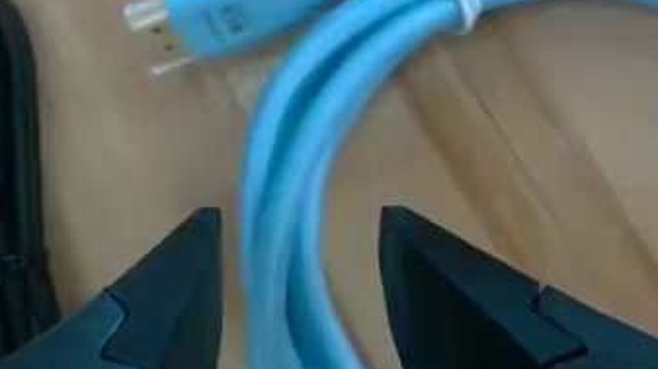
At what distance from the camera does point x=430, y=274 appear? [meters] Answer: about 0.092 m
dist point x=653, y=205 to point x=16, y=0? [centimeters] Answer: about 14.8 cm
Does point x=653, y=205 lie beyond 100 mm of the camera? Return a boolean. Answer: true
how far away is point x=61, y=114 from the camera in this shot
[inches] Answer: about 5.8 in
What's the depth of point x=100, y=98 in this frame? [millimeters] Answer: about 145 mm
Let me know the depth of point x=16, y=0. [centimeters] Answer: about 14.6 cm
